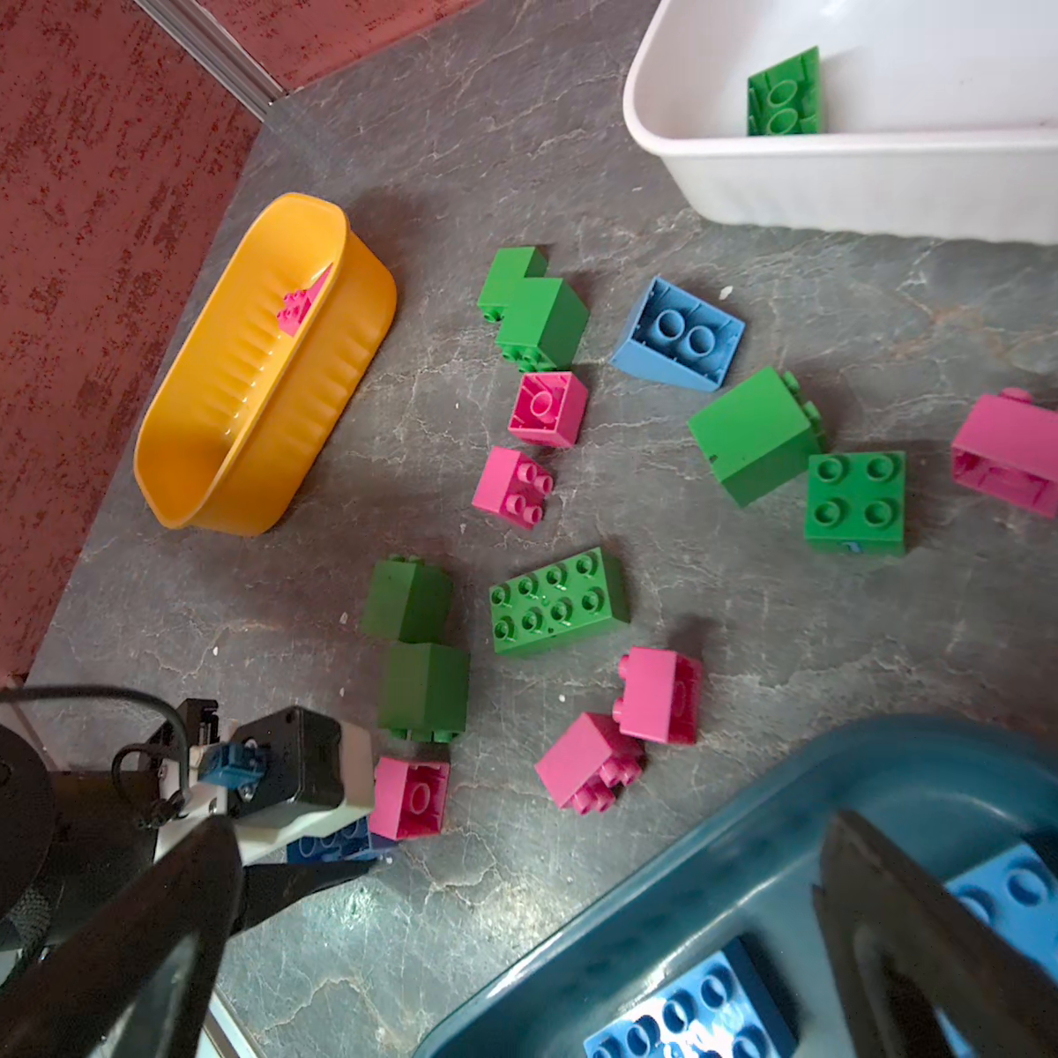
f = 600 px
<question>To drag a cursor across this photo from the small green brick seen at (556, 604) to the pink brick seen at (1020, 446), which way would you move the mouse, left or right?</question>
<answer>Right.</answer>
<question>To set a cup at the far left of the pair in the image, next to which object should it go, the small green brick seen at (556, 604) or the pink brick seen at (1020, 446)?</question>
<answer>The small green brick.</answer>
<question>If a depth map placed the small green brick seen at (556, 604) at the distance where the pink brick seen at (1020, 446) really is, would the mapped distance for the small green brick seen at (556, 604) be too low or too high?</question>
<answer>Too low.</answer>
